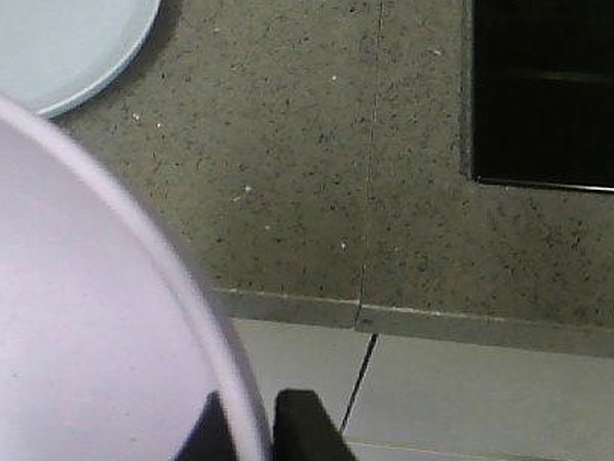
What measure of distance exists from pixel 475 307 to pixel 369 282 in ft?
0.193

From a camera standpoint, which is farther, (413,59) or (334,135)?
(413,59)

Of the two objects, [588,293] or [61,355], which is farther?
[588,293]

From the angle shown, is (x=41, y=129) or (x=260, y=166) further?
(x=260, y=166)

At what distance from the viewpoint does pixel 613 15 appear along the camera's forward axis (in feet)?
1.663

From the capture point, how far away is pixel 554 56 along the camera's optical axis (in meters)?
0.488

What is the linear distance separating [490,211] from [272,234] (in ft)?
0.411

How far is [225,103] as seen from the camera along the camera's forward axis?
1.508 feet

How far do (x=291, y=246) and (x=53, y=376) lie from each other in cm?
26.9

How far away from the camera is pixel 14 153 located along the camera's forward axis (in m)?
0.130

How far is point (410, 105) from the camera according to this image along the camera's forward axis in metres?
0.463

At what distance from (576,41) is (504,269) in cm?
17.3

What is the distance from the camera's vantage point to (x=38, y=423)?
0.152m

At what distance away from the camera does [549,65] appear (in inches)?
19.08

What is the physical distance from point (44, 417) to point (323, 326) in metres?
0.302

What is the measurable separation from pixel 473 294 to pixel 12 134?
0.324 meters

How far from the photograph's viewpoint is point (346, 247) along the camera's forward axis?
1.364 feet

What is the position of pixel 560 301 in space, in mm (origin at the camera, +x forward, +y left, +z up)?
(413, -136, -38)

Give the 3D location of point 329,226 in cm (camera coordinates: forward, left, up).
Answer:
(42.2, -1.3, 0.2)

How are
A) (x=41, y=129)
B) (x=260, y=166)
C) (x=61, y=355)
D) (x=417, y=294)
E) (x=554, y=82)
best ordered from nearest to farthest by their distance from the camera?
1. (x=41, y=129)
2. (x=61, y=355)
3. (x=417, y=294)
4. (x=260, y=166)
5. (x=554, y=82)

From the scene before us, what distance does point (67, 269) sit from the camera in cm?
14.2

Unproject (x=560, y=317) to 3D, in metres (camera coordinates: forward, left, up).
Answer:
(0.409, -0.135, -0.047)

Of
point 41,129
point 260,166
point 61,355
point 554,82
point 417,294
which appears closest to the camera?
point 41,129
